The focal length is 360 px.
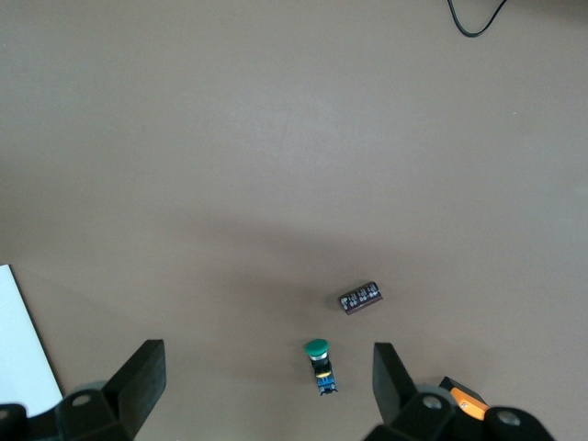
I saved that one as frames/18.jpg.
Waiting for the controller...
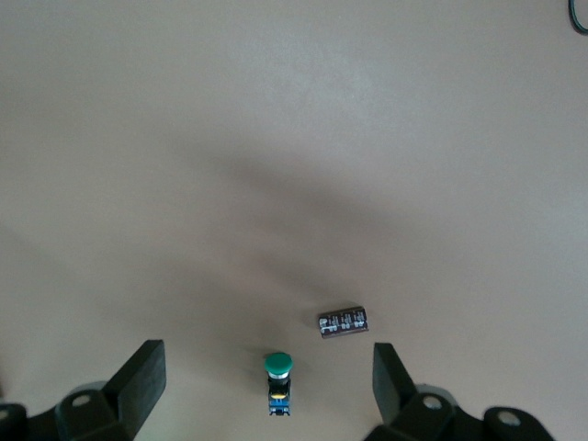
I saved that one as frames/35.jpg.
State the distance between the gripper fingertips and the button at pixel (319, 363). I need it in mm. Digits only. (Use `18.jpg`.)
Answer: 419
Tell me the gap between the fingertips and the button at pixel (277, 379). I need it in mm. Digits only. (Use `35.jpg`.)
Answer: 340
